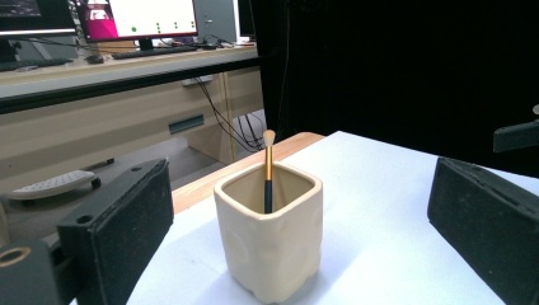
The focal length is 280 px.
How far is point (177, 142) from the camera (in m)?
2.27
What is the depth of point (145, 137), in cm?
138.5
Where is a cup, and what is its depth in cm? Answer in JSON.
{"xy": [270, 239], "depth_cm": 21.6}
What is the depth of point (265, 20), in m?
1.25
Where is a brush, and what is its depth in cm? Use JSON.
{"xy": [268, 172], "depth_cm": 28.1}
